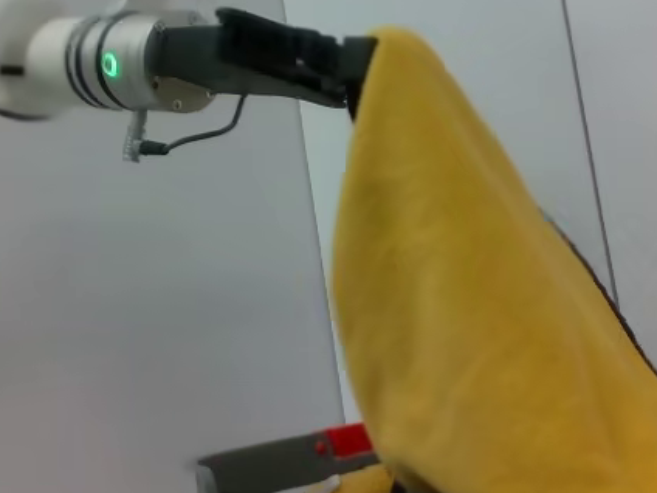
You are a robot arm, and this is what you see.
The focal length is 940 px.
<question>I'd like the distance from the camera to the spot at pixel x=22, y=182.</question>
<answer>Around 836 millimeters</answer>
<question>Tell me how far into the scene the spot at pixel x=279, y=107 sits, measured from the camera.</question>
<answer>Around 991 millimeters</answer>
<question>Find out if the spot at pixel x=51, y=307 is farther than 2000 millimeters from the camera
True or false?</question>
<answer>False</answer>
